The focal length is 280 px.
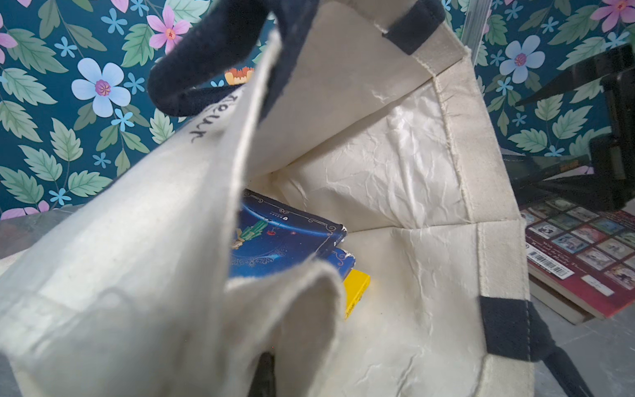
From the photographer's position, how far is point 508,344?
207 mm

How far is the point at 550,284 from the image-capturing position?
309mm

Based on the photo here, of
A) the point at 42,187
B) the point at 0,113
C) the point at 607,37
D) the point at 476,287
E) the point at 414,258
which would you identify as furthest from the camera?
the point at 607,37

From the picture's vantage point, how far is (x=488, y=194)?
9.19 inches

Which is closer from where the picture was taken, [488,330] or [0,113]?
[488,330]

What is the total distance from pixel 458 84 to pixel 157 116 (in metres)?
0.494

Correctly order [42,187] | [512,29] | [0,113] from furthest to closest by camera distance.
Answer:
[512,29] > [42,187] > [0,113]

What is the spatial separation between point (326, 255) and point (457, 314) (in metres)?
0.115

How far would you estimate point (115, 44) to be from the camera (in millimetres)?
428

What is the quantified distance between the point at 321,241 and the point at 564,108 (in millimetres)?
643

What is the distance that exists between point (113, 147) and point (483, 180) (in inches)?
22.41

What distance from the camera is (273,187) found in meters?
0.363

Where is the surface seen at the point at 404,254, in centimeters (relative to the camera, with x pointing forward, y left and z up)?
(26.8, -7.8, -4.9)

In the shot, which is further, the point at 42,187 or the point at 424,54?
the point at 42,187

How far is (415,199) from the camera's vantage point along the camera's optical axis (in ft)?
0.853

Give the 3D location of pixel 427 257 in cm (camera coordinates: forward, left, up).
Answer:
(25.6, -9.4, -4.9)

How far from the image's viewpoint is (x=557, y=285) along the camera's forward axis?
12.02 inches

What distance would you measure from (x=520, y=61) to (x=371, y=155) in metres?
0.610

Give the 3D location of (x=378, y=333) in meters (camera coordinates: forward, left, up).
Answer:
(0.242, -0.050, -0.109)

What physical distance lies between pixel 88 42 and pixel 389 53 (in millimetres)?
487

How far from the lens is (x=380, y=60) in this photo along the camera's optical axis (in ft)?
0.650

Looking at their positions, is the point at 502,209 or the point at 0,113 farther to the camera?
the point at 0,113

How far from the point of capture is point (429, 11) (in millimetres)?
177
